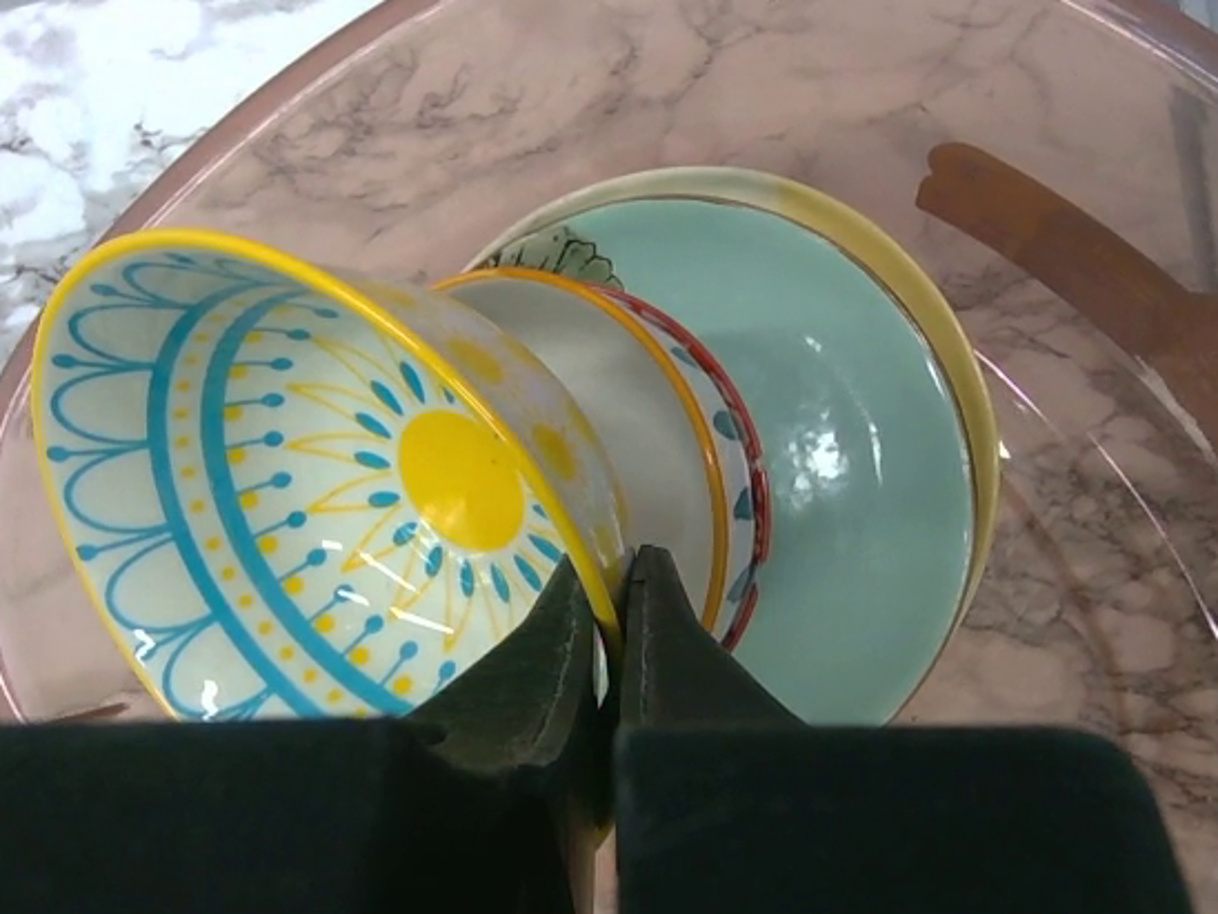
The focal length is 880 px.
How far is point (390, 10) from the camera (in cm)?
22.2
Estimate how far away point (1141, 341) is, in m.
0.28
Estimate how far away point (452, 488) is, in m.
0.18
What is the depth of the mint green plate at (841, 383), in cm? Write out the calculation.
Real size ≈ 16.9 cm
Edge pixels: (685, 199), (919, 679)
Size in the image = √((919 − 685)² + (679 − 199)²) = 534 px
Depth = focal length × real size / size in the image = 880 × 16.9 / 534 = 27.9 cm
